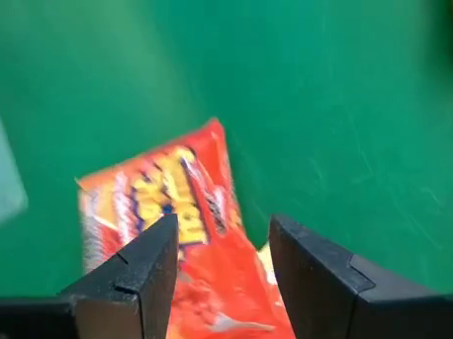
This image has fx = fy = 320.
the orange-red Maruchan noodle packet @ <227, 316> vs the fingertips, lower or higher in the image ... Lower.
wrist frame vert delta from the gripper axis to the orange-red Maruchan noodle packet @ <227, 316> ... Down 7.4 centimeters.
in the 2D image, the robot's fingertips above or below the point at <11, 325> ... Above.
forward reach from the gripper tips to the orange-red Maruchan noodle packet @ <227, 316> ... 3.9 centimeters.
